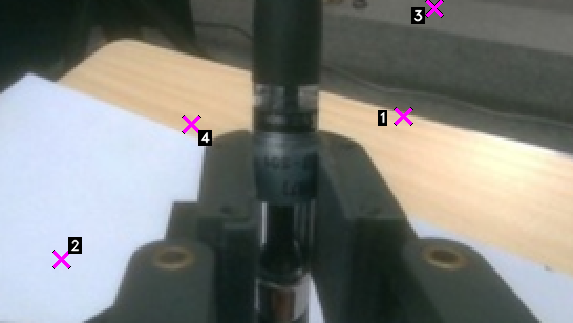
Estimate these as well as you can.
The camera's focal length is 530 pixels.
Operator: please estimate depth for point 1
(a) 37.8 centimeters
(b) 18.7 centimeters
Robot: (a) 37.8 centimeters
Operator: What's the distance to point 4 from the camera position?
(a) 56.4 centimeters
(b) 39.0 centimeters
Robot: (b) 39.0 centimeters
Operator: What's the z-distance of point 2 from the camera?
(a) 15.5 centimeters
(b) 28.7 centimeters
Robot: (b) 28.7 centimeters
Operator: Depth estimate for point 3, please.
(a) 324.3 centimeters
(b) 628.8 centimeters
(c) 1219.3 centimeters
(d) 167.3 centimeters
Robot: (d) 167.3 centimeters
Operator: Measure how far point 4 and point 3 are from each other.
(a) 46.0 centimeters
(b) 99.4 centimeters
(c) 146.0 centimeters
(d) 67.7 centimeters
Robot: (c) 146.0 centimeters
